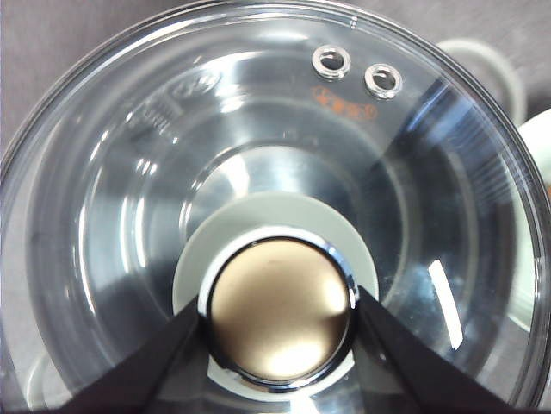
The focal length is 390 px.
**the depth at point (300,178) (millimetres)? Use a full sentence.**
Relative to the camera, point (300,178) sits at a depth of 287 millimetres.

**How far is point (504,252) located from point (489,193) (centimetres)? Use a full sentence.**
The estimated distance from point (489,193) to point (504,252) is 3.0 centimetres.

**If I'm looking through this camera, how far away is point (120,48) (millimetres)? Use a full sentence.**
The camera is separated from point (120,48) by 164 millimetres.

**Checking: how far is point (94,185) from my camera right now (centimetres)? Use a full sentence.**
In this image, the depth of point (94,185) is roughly 20.9 centimetres.

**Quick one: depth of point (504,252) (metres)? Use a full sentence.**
The z-distance from the camera to point (504,252) is 0.196 metres.

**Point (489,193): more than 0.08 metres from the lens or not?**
Yes.

